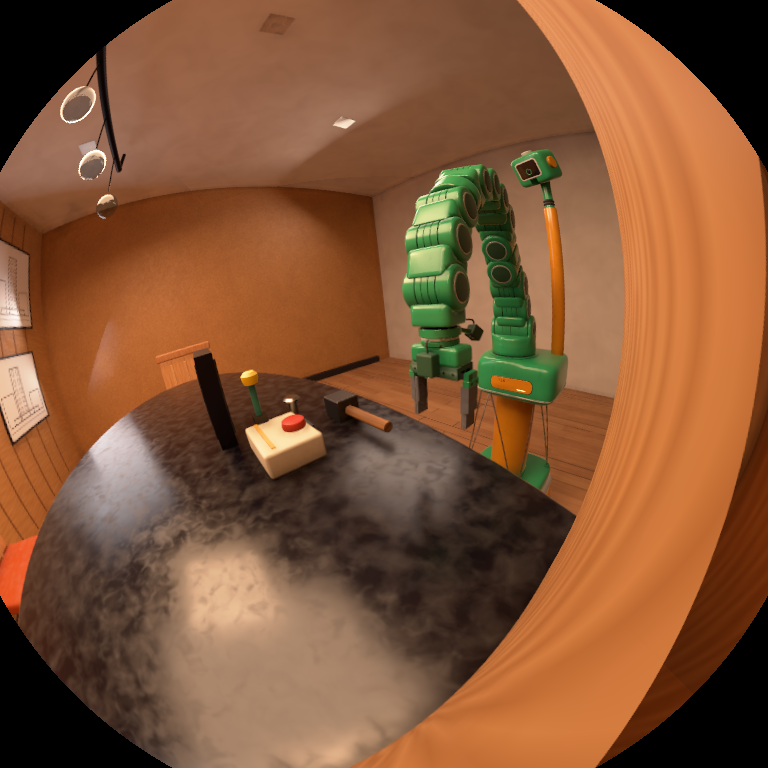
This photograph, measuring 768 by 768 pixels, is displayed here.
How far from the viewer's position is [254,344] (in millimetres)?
3193

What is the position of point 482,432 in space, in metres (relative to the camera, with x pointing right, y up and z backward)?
(0.797, -0.393, -2.015)

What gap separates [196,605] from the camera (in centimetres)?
20.1

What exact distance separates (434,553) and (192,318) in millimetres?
3461

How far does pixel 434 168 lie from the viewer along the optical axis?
9.316 feet

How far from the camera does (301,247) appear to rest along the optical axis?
3326 millimetres

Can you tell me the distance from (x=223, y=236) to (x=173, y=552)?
11.735ft

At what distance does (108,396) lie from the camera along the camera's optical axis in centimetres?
192.7

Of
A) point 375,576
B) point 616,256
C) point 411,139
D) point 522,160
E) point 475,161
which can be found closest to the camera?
point 375,576

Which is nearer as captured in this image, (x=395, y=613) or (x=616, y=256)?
(x=395, y=613)

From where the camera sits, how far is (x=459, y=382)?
317.5 cm

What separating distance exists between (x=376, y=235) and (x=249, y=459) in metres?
4.517

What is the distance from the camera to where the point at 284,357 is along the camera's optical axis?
3.519 m

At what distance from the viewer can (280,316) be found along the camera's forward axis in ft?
11.032

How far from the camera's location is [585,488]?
3.878 feet

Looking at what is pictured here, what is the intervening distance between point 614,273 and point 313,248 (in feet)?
12.667

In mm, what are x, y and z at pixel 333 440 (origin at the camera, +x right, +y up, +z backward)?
(-124, -139, -631)

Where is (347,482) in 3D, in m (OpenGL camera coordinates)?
(-0.069, -0.186, -0.473)

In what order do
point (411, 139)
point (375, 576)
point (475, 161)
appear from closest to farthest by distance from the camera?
point (375, 576), point (411, 139), point (475, 161)

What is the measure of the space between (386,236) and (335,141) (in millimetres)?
2074

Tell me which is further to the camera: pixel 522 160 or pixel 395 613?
pixel 522 160

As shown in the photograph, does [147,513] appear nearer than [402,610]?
No

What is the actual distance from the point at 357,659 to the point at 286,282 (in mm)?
3808
